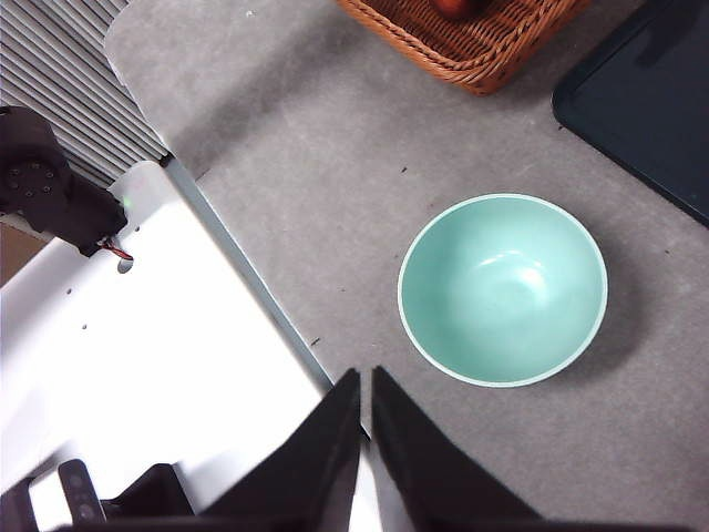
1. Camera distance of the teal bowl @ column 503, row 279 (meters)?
Estimated at 0.346 m.
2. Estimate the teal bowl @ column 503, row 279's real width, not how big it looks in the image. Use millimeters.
I'd estimate 117 mm.
